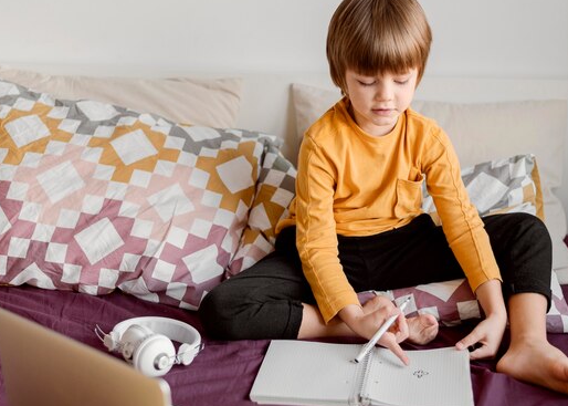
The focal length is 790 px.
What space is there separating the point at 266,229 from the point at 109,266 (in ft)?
1.10

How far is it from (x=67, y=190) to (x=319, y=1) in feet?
2.66

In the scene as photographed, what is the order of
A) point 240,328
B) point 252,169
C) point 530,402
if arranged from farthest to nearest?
point 252,169 > point 240,328 > point 530,402

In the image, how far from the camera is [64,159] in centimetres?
173

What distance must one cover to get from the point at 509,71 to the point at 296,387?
115 centimetres

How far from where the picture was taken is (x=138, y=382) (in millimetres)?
796

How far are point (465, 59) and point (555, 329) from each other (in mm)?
834

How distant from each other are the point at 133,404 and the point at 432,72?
56.7 inches

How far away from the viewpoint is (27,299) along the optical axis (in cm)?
159

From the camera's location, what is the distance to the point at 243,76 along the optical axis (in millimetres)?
2048

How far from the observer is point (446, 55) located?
202cm

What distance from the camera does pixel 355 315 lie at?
1.41m

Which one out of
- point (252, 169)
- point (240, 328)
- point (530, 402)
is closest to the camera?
point (530, 402)

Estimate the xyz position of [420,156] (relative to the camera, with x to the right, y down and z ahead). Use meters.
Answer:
(0.27, -0.09, 1.55)

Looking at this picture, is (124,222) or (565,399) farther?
(124,222)

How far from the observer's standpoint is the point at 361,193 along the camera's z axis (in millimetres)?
1564

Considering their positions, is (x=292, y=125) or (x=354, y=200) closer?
(x=354, y=200)

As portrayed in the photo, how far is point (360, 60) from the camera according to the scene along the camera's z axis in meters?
1.40

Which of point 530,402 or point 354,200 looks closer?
point 530,402

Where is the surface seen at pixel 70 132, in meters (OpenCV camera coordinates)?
(-0.48, -0.16, 1.77)

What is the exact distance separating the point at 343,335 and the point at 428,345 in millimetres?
160

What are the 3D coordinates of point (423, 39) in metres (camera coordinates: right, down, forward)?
(0.25, -0.30, 1.43)

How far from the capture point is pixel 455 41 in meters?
2.01
